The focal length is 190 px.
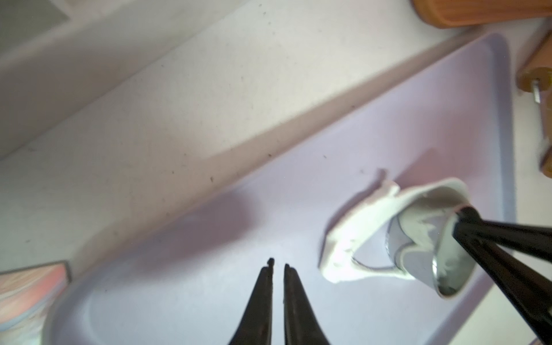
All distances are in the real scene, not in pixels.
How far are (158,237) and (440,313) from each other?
0.29 meters

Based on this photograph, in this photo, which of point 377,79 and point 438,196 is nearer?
point 377,79

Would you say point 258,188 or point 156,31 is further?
point 258,188

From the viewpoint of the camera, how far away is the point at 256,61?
0.10 m

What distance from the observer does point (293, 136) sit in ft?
0.39

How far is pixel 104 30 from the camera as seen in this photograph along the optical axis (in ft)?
0.18

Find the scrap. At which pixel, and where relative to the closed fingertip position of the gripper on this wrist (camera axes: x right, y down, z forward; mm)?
[355,235], offset (60, -4, 51)

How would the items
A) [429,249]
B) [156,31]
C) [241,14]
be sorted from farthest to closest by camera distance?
[429,249] → [241,14] → [156,31]

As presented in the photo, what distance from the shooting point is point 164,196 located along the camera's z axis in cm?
9.7

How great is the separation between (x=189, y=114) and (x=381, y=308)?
0.21m

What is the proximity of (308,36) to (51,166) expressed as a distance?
0.14 m

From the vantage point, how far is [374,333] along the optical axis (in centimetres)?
17.4

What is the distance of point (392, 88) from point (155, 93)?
153 mm

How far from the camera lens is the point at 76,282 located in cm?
8.9

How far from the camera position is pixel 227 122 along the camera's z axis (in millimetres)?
104

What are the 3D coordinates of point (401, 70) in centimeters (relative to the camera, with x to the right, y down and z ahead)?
(9.3, -7.0, 14.5)

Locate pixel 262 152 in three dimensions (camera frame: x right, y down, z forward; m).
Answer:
(-0.008, -0.010, 0.113)

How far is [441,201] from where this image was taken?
155 mm
